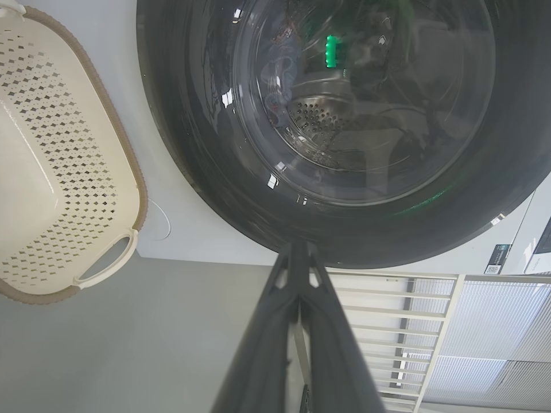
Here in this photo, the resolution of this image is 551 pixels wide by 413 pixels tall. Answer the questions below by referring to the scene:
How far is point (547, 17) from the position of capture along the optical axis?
0.20m

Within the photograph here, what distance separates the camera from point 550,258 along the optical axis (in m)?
0.37

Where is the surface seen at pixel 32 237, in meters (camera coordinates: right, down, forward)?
(-0.332, 0.043, 0.406)

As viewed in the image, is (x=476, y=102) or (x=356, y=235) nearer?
(x=476, y=102)

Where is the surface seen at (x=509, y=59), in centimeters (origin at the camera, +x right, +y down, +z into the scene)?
(22.4, -14.2, 23.5)

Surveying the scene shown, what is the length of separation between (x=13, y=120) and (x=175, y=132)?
0.24 metres

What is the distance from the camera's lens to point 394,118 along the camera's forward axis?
1.056ft

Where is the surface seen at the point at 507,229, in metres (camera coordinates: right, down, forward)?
(0.320, 0.033, 0.350)

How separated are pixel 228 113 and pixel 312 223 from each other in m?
0.18

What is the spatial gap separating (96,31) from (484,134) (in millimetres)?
463

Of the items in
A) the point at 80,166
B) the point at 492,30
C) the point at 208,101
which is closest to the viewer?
the point at 492,30

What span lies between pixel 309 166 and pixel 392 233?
0.471 feet

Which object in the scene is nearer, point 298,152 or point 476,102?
point 476,102

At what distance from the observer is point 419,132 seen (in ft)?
1.03

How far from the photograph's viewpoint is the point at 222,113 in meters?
0.34

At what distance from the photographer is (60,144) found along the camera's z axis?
1.360 feet

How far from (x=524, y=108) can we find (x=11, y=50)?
56.2 cm

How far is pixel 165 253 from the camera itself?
0.55 metres

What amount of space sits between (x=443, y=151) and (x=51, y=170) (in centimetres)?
54.1

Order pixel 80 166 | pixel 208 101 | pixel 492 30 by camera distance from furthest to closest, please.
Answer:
pixel 80 166 → pixel 208 101 → pixel 492 30

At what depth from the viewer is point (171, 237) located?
1.716 ft

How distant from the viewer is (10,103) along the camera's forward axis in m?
0.38

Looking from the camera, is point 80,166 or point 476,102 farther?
point 80,166
